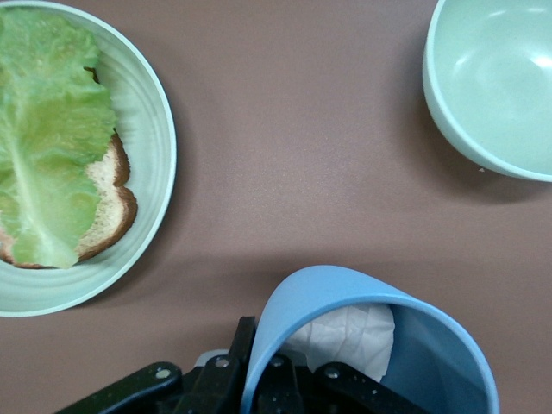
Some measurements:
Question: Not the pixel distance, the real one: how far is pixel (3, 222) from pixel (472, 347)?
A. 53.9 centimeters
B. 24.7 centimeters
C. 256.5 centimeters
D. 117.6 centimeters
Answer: B

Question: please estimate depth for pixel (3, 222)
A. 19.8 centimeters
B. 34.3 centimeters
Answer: A

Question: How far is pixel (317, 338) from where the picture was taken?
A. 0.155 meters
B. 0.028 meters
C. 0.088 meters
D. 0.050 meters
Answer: A

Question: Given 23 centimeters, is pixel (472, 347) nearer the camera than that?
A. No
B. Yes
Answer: B

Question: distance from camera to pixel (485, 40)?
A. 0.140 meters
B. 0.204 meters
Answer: B

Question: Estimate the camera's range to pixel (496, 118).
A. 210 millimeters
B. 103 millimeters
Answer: A

